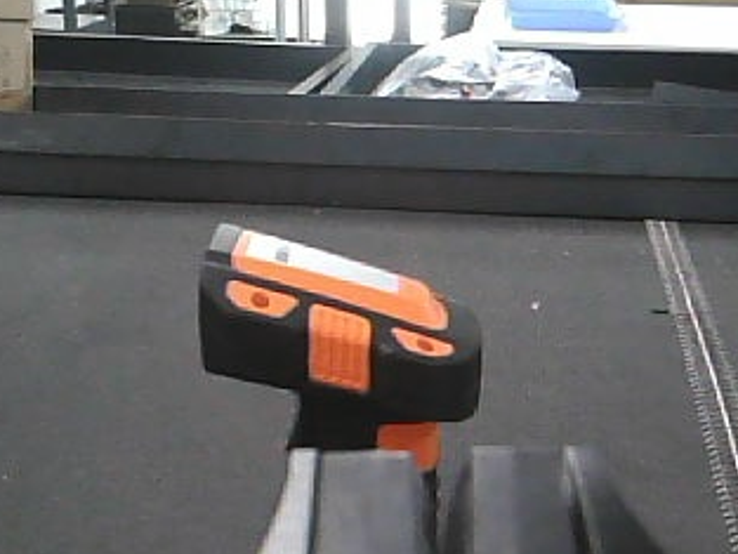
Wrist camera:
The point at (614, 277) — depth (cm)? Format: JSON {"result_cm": 88.7}
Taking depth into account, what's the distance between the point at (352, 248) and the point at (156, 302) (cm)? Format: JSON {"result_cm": 17.7}
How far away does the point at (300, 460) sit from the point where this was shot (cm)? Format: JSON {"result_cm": 11.2}
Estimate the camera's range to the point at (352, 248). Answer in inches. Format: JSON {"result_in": 37.6}
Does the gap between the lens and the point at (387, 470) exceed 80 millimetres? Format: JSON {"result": true}
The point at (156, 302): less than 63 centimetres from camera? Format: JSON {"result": false}
